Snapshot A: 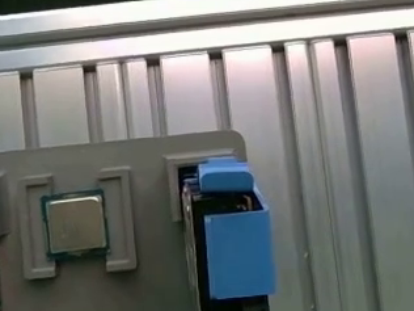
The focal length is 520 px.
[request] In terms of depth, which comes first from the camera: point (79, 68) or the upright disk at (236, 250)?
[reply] The upright disk at (236, 250) is closer.
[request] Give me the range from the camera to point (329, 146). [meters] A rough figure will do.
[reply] Around 0.32 metres.
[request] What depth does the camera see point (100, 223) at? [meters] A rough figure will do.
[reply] 0.30 metres or so.
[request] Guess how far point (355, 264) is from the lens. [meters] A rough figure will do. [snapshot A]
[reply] Roughly 0.32 metres.
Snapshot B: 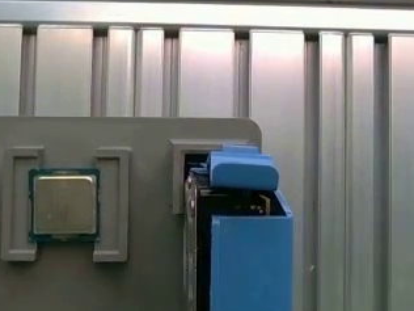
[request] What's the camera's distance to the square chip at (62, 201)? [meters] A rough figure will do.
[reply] It's about 0.26 metres away.
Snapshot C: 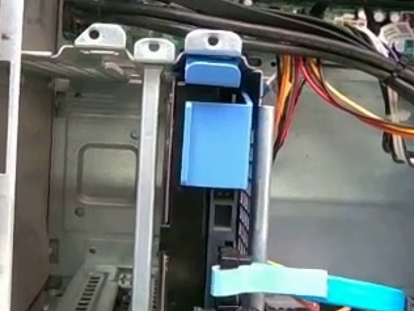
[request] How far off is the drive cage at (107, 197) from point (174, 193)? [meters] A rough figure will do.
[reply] About 0.16 metres, straight-line.
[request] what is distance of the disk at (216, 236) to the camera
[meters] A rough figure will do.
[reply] The camera is 0.17 metres from the disk at (216, 236).
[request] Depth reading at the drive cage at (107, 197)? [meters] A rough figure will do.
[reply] Somewhere near 0.31 metres.
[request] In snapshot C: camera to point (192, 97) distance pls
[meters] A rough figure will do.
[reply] The depth is 0.16 metres.
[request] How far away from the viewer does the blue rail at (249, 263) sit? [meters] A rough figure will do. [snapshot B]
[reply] Estimated at 0.13 metres.
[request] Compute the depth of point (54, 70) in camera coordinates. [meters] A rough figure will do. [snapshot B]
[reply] I'd say 0.28 metres.
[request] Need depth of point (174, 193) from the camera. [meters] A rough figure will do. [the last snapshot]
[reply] About 0.17 metres.
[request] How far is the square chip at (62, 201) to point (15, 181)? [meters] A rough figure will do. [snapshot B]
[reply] Just about 0.03 metres.
